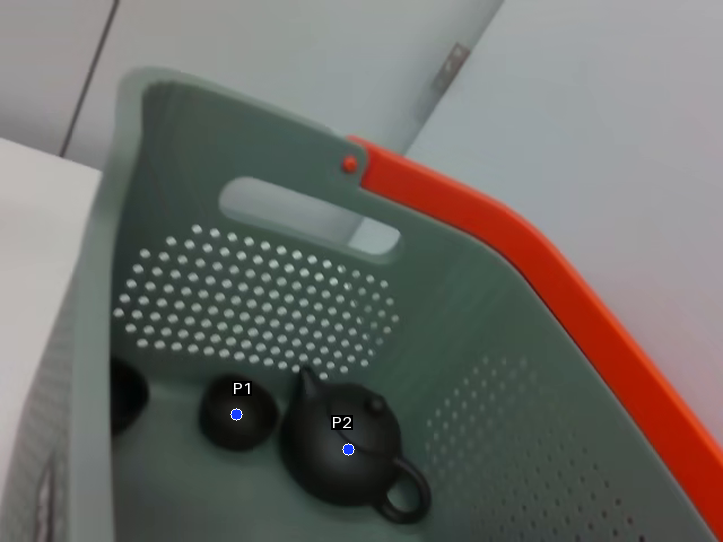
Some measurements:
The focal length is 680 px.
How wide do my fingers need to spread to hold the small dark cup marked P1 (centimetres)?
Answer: 4.7 cm
